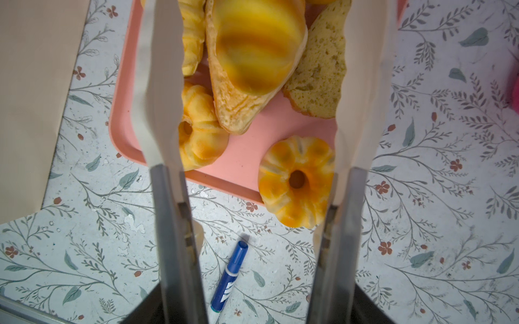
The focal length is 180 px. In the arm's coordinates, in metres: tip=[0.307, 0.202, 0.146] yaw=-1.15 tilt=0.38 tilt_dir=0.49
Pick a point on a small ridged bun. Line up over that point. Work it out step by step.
Small ridged bun: at (298, 162)
Where the gripper would land: (258, 191)
Offset right in the image ~ 0.037 m
Offset up in the image ~ 0.038 m
Image right, in the arm's axes = (cos(yaw), sin(yaw)) = (cos(-1.15), sin(-1.15)) = (0.408, -0.913)
Image up, in the arm's axes = (-sin(yaw), cos(yaw)) = (0.913, 0.408)
Move = offset right * image right + offset up * image up = 0.037 * (0.408, -0.913) + 0.038 * (0.913, 0.408) = (0.050, -0.018) m
Target = tip + move = (0.307, 0.202) + (0.050, -0.018) = (0.357, 0.184) m
Distance to move = sqrt(0.050**2 + (-0.018)**2) = 0.053 m
Lined up already (within 0.02 m)? 0.053 >= 0.02, so no
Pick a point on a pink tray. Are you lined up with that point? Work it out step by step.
Pink tray: at (231, 174)
Where the gripper would land: (258, 191)
Offset right in the image ~ -0.033 m
Offset up in the image ~ 0.019 m
Image right, in the arm's axes = (cos(yaw), sin(yaw)) = (cos(-1.15), sin(-1.15)) = (0.408, -0.913)
Image up, in the arm's axes = (-sin(yaw), cos(yaw)) = (0.913, 0.408)
Move = offset right * image right + offset up * image up = -0.033 * (0.408, -0.913) + 0.019 * (0.913, 0.408) = (0.004, 0.038) m
Target = tip + move = (0.307, 0.202) + (0.004, 0.038) = (0.311, 0.240) m
Distance to move = sqrt(0.004**2 + 0.038**2) = 0.038 m
Lined up (within 0.02 m)? 0.038 >= 0.02, so no
